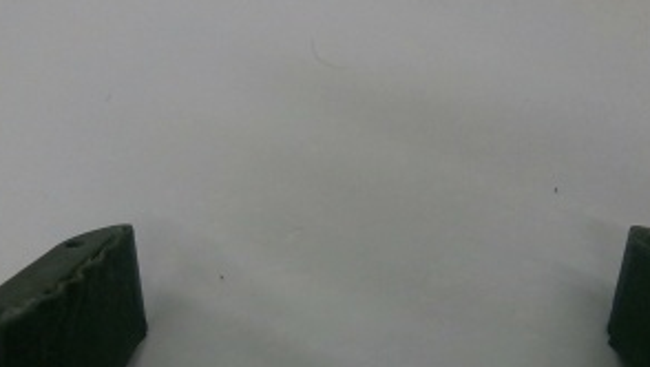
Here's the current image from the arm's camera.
<question>camera to pixel <14, 49> distance pls</question>
<answer>approx. 134 mm</answer>
<question>Measure pixel <14, 49> to pixel <204, 100>, straight line.</question>
<answer>approx. 57 mm</answer>
<question>Checking: how far is pixel <586, 102> from my camera right now?</question>
<answer>approx. 123 mm</answer>
<question>Please report the distance between the lens and pixel <204, 100>.</question>
<answer>approx. 125 mm</answer>
<question>Range to pixel <259, 151>?</question>
<answer>approx. 117 mm</answer>
<question>How far away does pixel <569, 87> sit from the point where this was shot?</question>
<answer>approx. 125 mm</answer>
<question>Can you tell if pixel <219, 175> is more than 270 mm away from the camera?</question>
<answer>no</answer>
<question>Can you tell if pixel <430, 286> is more than 72 mm away from the camera?</question>
<answer>yes</answer>
